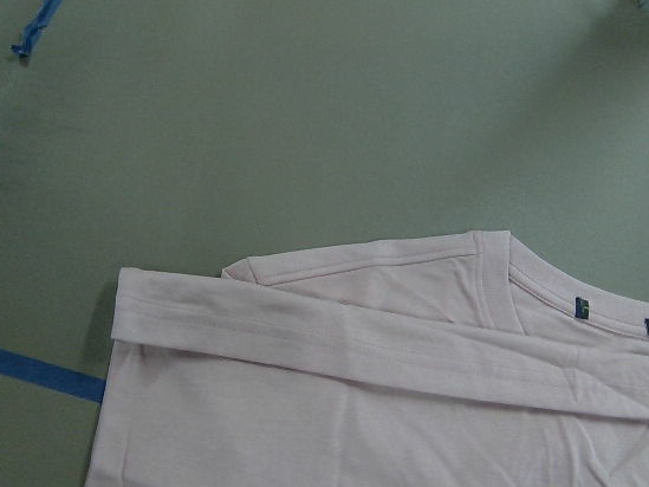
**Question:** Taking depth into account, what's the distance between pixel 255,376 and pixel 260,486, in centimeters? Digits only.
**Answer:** 4.9

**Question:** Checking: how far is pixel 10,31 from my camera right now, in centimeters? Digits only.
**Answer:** 29.3

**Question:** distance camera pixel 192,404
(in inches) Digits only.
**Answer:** 9.8

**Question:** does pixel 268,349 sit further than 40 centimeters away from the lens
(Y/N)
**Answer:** N

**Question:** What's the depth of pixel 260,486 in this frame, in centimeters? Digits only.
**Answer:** 24.3

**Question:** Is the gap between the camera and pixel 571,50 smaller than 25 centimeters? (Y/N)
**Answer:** N

